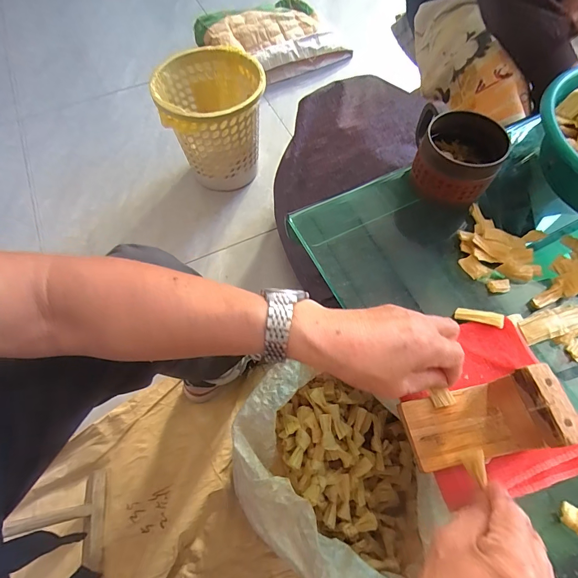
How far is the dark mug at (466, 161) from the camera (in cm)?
43.9
